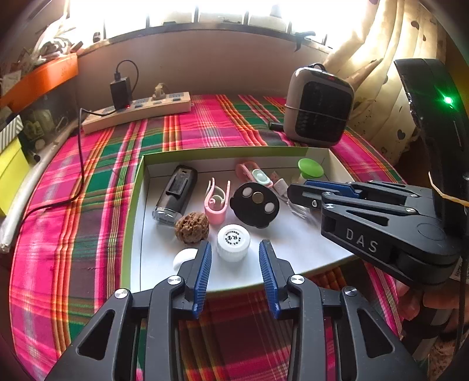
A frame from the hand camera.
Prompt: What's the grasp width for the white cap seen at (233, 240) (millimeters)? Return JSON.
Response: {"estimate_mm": 26}

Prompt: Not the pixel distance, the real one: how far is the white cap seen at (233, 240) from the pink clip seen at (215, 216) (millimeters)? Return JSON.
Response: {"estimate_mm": 31}

